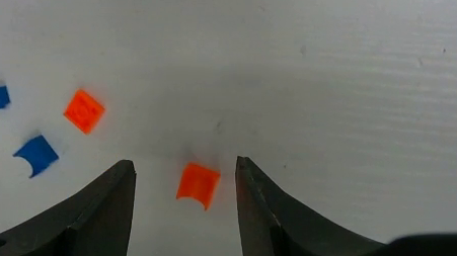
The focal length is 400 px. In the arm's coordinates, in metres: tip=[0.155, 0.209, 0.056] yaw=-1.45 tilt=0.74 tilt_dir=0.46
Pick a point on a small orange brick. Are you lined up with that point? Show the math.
Small orange brick: at (85, 111)
Spot straight below the gripper: (212, 141)
Error right in the picture ~ -0.063 m
Error up in the picture ~ 0.012 m
Picture right, in the arm's axes = (cos(yaw), sin(yaw)) = (cos(-1.45), sin(-1.45)) = (0.121, -0.993)
Picture up, in the arm's axes = (-sin(yaw), cos(yaw)) = (0.993, 0.121)
Move = error right * picture right + error up * picture up = -0.063 * (0.121, -0.993) + 0.012 * (0.993, 0.121) = (0.004, 0.064) m
New position = tip + move = (0.155, 0.209) + (0.004, 0.064) = (0.159, 0.273) m
Distance to move = sqrt(0.004**2 + 0.064**2) = 0.064 m
Lined up (within 0.02 m)? 0.064 >= 0.02, so no
